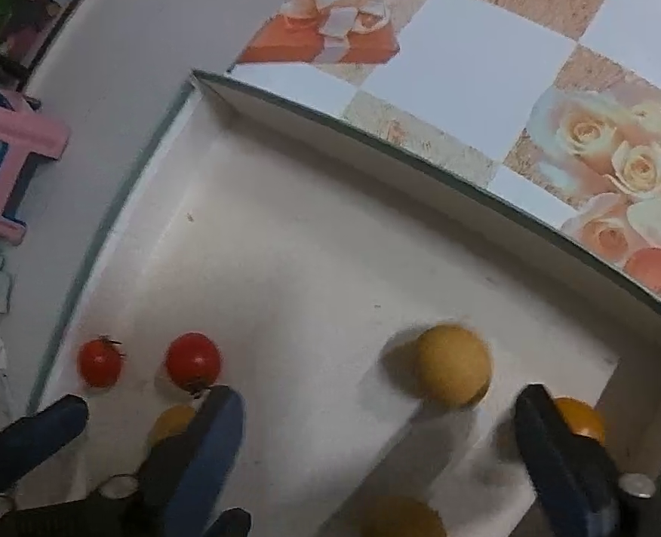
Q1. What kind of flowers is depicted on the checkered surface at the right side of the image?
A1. Pale peach and cream roses

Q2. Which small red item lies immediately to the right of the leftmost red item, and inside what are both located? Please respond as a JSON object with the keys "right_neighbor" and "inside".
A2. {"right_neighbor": "red cherry tomato", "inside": "shallow white box"}

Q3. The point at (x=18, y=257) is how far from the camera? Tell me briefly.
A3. Looks like 115.1 cm.

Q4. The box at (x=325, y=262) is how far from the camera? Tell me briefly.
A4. Approximately 16.9 cm.

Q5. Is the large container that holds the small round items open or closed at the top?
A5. Open at the top

